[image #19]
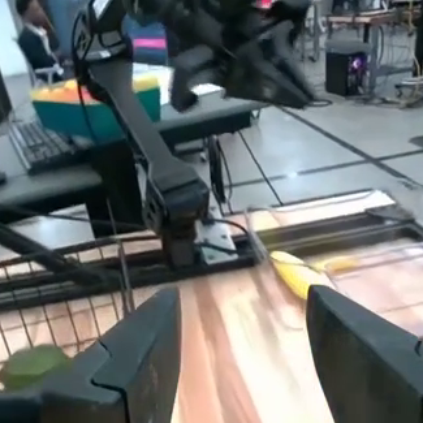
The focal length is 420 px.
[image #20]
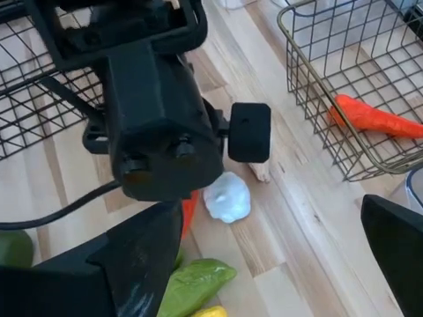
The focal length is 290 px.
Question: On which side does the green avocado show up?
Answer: Left.

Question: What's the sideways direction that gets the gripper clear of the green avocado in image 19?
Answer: Right.

